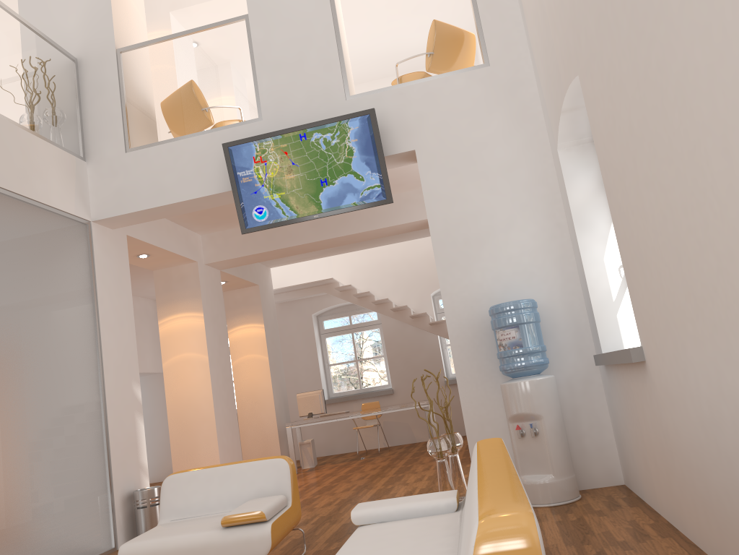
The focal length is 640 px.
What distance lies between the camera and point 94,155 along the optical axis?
20.4 feet

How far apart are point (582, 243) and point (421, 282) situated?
23.0 ft

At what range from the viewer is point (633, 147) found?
294 centimetres

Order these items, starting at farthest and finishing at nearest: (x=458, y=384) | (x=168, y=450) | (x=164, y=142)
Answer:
(x=168, y=450), (x=164, y=142), (x=458, y=384)

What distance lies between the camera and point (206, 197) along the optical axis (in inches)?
235

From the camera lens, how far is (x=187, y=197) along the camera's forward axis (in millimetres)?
5955

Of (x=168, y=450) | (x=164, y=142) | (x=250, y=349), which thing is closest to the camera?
(x=164, y=142)

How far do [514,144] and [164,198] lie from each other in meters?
3.22

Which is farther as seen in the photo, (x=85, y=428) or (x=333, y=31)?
(x=333, y=31)

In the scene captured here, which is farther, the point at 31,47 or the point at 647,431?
the point at 31,47

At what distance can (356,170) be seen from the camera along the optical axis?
5.53 m

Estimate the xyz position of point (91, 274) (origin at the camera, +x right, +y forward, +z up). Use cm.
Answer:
(-260, 598, 3)

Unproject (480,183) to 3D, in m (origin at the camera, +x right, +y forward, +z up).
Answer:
(0.95, 5.45, 0.80)

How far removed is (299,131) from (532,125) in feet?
6.56

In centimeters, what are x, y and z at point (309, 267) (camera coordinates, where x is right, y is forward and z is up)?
(-116, 1236, 19)

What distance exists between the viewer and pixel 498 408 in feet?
16.9

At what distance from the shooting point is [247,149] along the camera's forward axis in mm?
5641

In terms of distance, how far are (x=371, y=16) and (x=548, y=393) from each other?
3.69 m

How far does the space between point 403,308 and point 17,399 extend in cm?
704

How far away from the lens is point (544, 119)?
5.42 meters

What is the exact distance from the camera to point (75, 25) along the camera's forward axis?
6.48 m

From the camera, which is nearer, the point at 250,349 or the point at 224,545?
the point at 224,545

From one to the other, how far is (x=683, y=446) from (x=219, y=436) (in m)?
6.06
